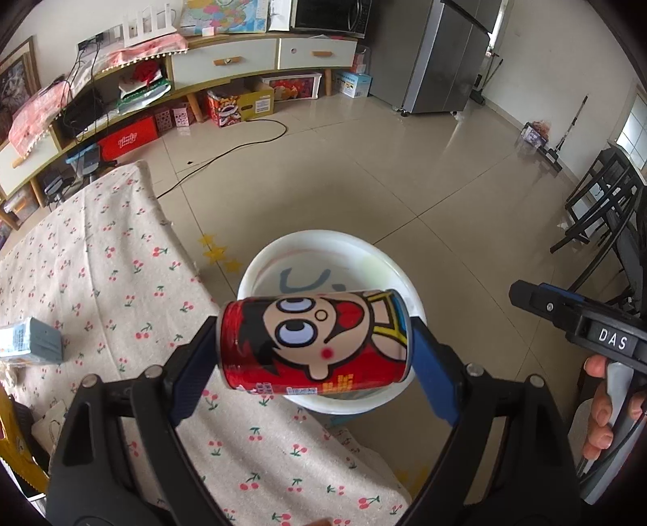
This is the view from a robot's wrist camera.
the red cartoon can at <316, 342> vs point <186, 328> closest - The red cartoon can at <316, 342>.
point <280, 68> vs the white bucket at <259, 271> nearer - The white bucket at <259, 271>.
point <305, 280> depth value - 325 millimeters.
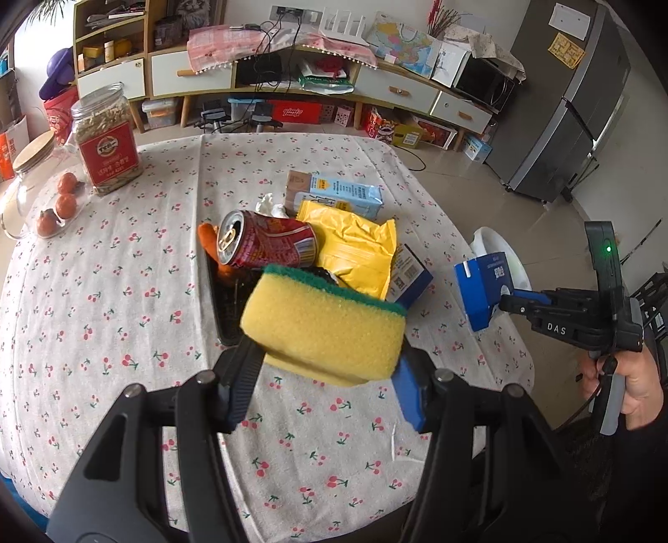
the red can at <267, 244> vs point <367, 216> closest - The red can at <267, 244>.
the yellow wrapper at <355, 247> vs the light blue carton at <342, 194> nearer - The yellow wrapper.
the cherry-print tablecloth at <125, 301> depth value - 204 millimeters.
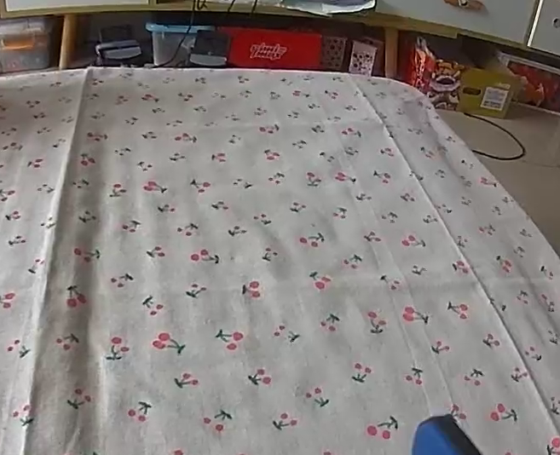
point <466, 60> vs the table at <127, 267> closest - The table at <127, 267>.
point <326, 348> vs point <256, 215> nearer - Point <326, 348>.
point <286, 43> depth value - 1316 millimeters.
